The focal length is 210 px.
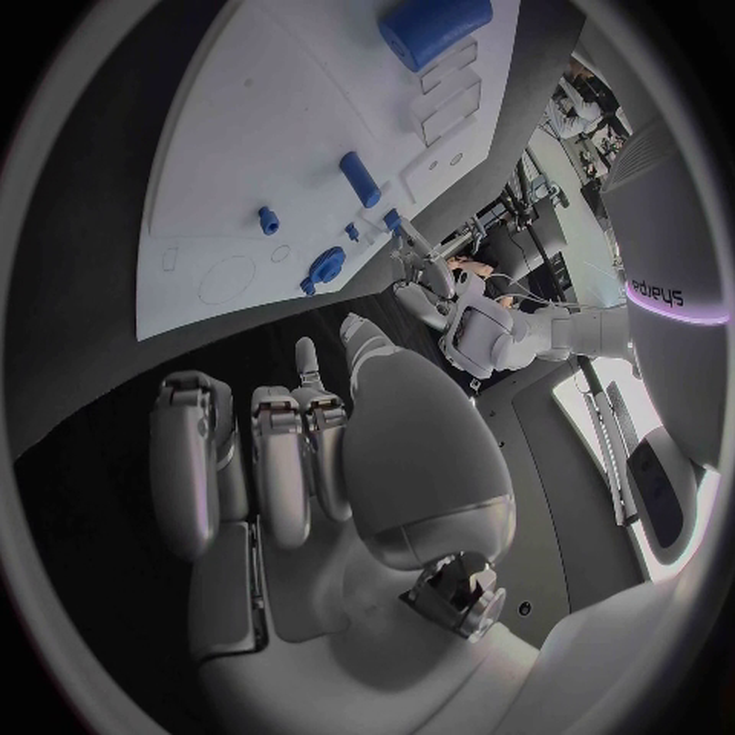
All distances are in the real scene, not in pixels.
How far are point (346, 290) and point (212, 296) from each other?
37.9 centimetres

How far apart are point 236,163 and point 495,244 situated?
1.844 meters

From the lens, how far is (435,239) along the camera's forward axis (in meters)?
0.630

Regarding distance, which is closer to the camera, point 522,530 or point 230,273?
point 230,273

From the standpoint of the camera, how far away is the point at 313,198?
0.150 meters

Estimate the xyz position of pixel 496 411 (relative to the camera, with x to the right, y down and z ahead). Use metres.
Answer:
(1.477, 0.392, 1.974)

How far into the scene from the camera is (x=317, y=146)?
10.5 centimetres

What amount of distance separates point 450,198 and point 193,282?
1.591 ft

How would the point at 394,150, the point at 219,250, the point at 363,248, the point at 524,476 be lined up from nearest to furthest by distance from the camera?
the point at 219,250 < the point at 394,150 < the point at 363,248 < the point at 524,476

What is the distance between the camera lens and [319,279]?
11.83 inches

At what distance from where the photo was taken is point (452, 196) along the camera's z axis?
0.377m

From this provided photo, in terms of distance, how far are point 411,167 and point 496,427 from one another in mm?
2211

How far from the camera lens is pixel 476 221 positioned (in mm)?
1220

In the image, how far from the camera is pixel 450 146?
185mm

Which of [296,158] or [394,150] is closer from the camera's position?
[296,158]

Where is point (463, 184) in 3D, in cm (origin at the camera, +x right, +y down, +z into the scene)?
(21.3, -31.1, 34.3)

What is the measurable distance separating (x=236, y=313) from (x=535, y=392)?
2.492m

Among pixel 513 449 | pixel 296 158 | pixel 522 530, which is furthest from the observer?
pixel 513 449

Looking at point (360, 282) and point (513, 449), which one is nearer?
point (360, 282)

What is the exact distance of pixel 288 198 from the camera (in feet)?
0.431

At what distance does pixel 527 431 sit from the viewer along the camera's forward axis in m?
1.522

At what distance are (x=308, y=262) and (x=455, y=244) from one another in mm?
1780

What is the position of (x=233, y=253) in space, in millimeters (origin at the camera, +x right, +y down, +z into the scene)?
(-116, -81, 151)
